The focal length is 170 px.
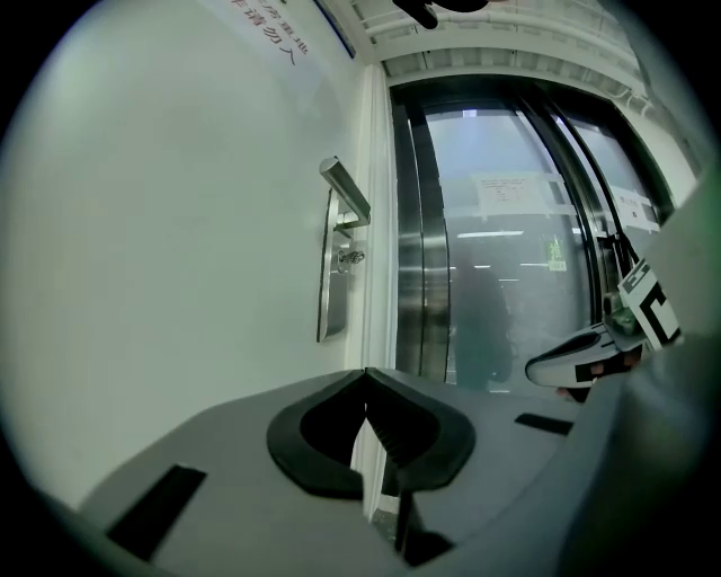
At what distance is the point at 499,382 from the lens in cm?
50.2

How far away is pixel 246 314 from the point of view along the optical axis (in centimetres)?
14.3

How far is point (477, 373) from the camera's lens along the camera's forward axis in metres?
0.547

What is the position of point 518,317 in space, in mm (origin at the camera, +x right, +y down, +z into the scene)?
(600, 115, 505)

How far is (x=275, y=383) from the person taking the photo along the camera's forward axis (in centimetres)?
16.2

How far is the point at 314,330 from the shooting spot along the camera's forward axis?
231mm

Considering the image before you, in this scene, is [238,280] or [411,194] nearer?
[238,280]

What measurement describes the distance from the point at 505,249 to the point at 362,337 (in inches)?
26.22

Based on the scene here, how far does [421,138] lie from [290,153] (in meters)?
0.952

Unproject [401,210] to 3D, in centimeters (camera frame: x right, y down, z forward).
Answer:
(15.9, -30.0, 62.1)

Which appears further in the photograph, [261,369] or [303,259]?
[303,259]

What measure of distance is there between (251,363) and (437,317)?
64.0cm

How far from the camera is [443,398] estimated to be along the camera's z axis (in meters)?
0.066

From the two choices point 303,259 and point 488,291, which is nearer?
point 303,259

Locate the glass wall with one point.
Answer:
(496,294)

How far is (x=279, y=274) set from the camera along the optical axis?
0.594ft

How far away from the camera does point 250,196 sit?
142mm

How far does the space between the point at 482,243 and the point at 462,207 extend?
0.182 meters
